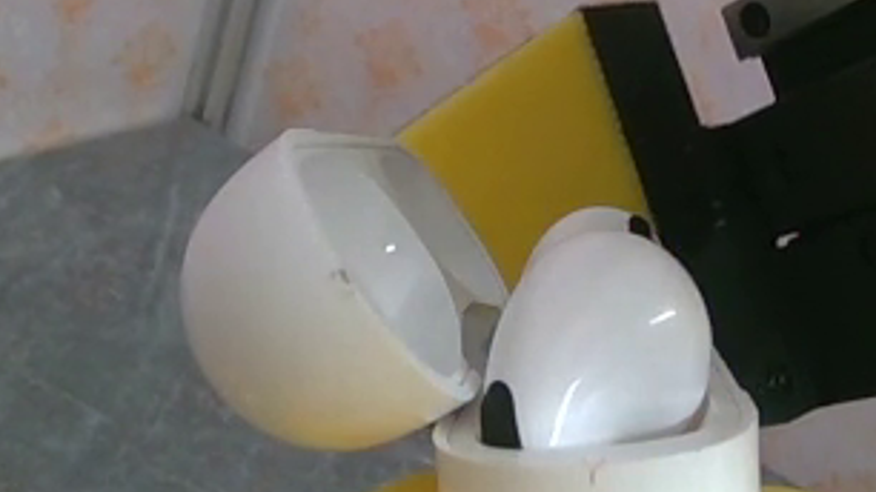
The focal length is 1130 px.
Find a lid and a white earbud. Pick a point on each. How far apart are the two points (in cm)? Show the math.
Lid: at (336, 276), depth ~ 6.5 cm
White earbud: at (602, 344), depth ~ 7.1 cm
Offset across the image ~ 1.6 cm
Depth offset = 7.1 - 6.5 = 0.6 cm
Straight-line distance = sqrt(offset across the image**2 + depth offset**2) = sqrt(1.6**2 + 0.6**2) = 1.7 cm
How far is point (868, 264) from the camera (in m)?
0.15
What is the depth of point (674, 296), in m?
0.07
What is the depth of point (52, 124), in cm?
75.3
